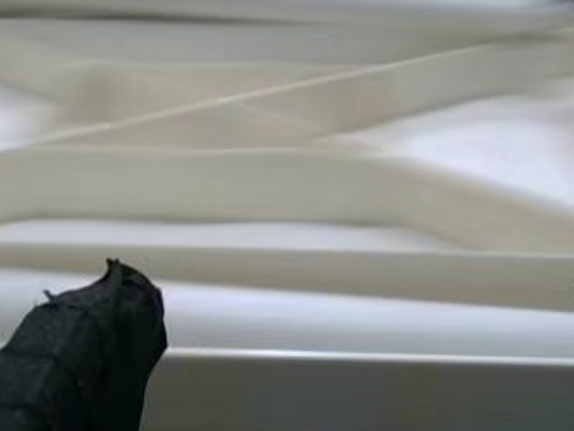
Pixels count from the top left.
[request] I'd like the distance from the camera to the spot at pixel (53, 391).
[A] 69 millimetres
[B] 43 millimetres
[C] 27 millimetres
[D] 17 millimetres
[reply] [A]
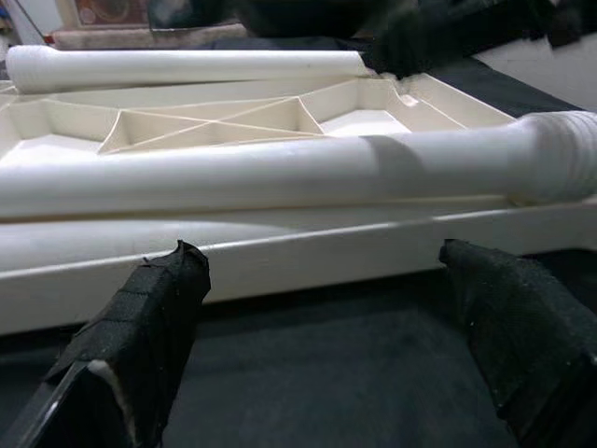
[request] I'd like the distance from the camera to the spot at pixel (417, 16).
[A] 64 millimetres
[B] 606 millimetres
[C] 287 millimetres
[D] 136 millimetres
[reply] [D]
